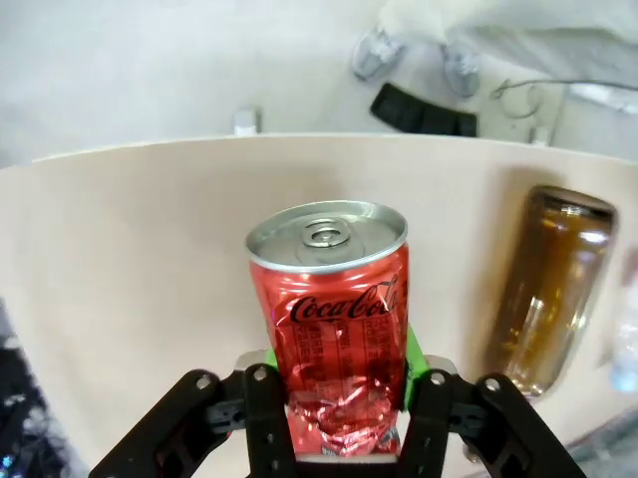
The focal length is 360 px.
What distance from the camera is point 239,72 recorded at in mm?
868

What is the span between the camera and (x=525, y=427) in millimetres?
80

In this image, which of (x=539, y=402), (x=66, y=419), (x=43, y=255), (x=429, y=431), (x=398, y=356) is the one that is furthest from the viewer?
(x=539, y=402)

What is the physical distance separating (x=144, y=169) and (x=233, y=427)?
0.113 m

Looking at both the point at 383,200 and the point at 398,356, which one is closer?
the point at 398,356

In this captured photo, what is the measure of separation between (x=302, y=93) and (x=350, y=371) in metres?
0.913

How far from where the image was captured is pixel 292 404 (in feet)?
0.373

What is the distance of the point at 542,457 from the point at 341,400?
6.6 centimetres

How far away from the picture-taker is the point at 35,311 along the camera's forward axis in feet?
0.542

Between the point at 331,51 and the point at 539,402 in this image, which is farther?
the point at 331,51

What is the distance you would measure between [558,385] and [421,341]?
0.164 meters

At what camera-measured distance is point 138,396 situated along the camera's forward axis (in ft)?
0.641

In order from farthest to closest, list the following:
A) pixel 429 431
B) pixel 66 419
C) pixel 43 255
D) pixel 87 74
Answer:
pixel 87 74, pixel 66 419, pixel 43 255, pixel 429 431

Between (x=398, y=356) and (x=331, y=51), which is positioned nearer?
(x=398, y=356)

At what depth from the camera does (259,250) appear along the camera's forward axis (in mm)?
108

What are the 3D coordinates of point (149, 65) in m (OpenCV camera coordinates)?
(-0.460, -0.486, 0.823)

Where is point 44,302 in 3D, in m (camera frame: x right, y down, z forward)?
(-0.158, 0.033, 0.164)

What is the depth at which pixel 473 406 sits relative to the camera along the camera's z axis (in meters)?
0.097

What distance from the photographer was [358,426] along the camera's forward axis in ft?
0.377

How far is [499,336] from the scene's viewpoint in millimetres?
180

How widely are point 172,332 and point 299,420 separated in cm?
9.7

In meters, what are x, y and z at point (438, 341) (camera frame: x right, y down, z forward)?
(0.071, 0.057, 0.202)

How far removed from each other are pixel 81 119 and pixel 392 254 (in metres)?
1.084
